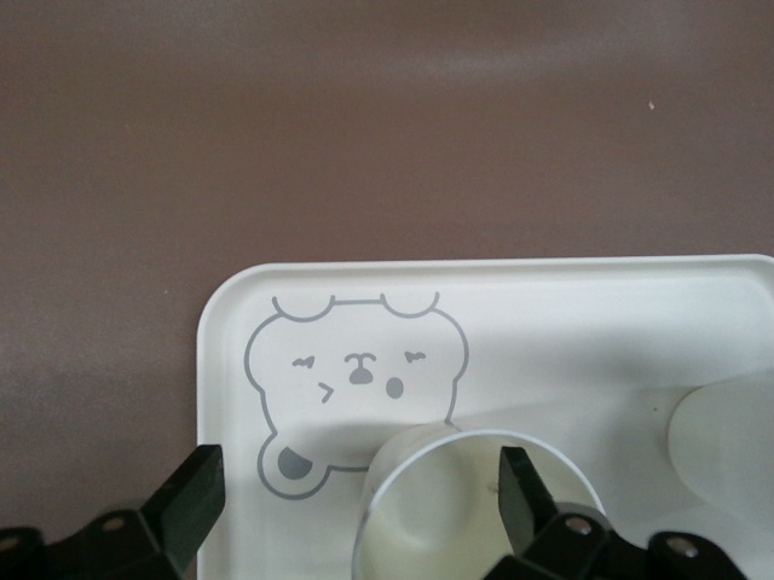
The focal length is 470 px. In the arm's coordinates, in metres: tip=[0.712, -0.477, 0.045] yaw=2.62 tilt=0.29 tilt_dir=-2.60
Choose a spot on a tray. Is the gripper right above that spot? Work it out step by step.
Tray: pixel (578, 355)
Spot straight below the gripper: (353, 451)
Gap right in the image ≈ 0.111 m
Gap up in the image ≈ 0.041 m
Image right, in the arm's axes = (cos(yaw), sin(yaw)) = (cos(2.62), sin(2.62)) = (-0.867, 0.498)
Image up, in the arm's axes = (-sin(yaw), cos(yaw)) = (-0.498, -0.867)
Move = gap right × image right + gap up × image up = 0.111 × (-0.867, 0.498) + 0.041 × (-0.498, -0.867) = (-0.117, 0.020) m
Goal = tip + move = (0.712, -0.477) + (-0.117, 0.020) = (0.595, -0.457) m
Length of the move = √((-0.117)² + 0.020²) = 0.119 m
Lined up (within 0.02 m)? 0.119 ≥ 0.02, so no
